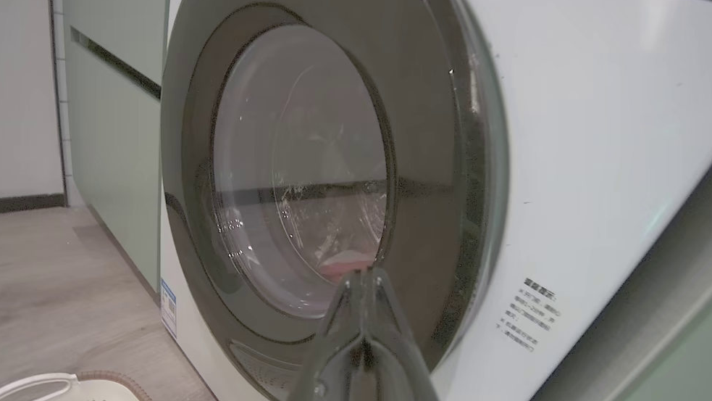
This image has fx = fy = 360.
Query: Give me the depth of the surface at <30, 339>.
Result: approx. 66.7 cm
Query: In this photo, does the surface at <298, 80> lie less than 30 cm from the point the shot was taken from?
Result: no
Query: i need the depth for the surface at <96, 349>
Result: approx. 68.6 cm
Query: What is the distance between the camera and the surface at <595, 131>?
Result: approx. 19.9 cm
